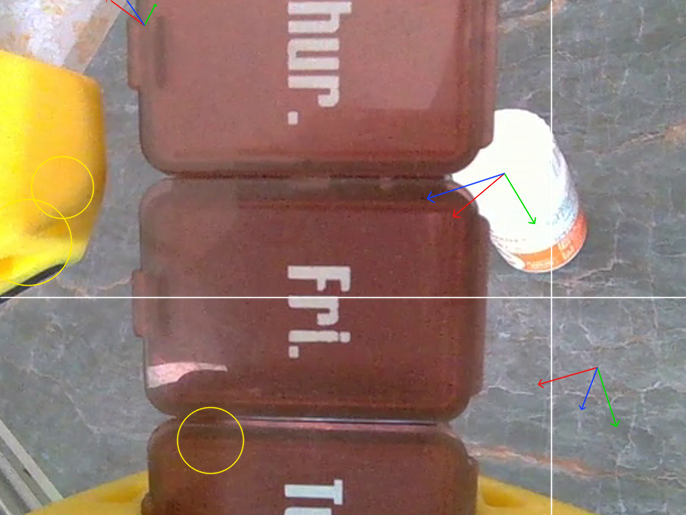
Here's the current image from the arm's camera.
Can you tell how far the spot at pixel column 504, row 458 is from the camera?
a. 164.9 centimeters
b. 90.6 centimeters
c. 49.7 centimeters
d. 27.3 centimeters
d.
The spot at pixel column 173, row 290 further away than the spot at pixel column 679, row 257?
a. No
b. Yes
a.
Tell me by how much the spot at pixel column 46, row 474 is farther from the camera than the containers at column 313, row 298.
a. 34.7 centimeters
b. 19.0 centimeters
a.
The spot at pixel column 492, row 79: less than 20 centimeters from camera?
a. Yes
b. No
a.
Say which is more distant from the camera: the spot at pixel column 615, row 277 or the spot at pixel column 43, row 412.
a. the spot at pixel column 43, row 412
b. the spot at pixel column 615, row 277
a.
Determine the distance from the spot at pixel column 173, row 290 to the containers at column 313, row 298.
1.6 centimeters
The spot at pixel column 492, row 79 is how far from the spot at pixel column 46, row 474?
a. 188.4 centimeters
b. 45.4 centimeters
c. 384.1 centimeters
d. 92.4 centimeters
b.
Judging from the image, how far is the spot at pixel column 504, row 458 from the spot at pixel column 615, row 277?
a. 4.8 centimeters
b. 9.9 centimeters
b.
